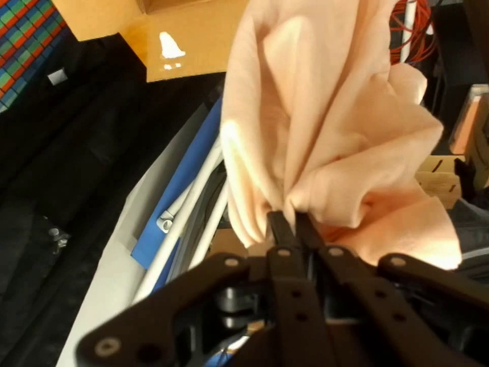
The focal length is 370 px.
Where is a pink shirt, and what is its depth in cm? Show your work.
Pixel: (326, 112)
Opposite edges: (220, 134), (441, 134)
Apparent size = 441 - 220 = 221 px
True size ≈ 9.7 cm
Depth = focal length · true size / apparent size = 370 · 9.7 / 221 = 16.2 cm
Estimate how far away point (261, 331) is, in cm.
9.4
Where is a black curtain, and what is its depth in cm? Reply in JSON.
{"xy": [21, 229], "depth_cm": 70.6}
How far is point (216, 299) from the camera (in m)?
0.111
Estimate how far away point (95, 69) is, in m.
0.921
